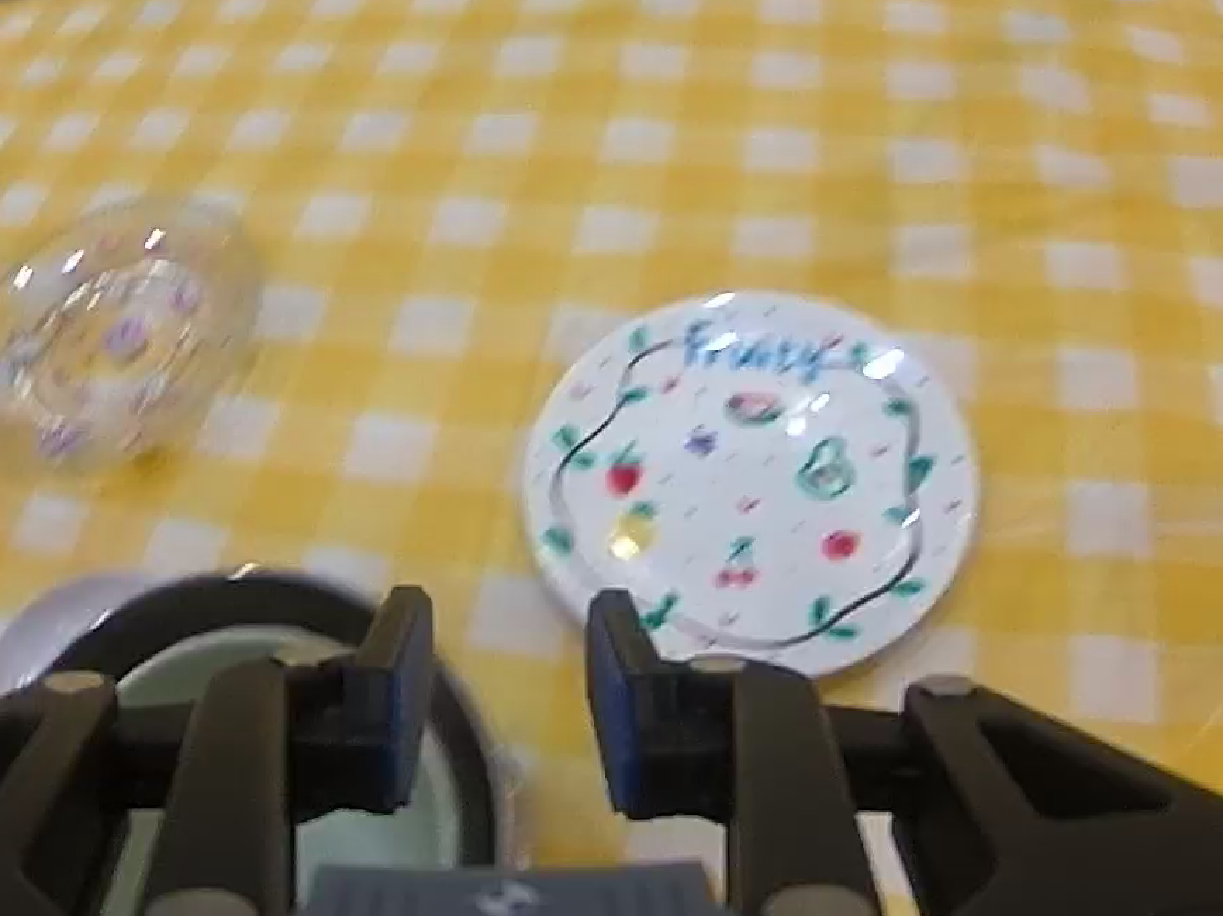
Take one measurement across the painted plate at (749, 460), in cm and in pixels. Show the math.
Physical size ≈ 14.9 cm
Opposite edges: (525, 453), (977, 505)
Size in pixels = √((977 − 525)² + (505 − 453)²) = 455 px
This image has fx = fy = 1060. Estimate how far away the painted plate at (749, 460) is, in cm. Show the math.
Depth = focal length × physical size / size in pixels = 1060 × 14.9 / 455 = 34.7 cm
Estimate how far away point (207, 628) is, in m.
0.208
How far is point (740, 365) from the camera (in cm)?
36.4
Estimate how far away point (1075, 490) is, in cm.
31.9
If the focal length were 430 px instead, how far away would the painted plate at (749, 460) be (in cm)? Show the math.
Depth = focal length × physical size / size in pixels = 430 × 14.9 / 455 = 14.1 cm
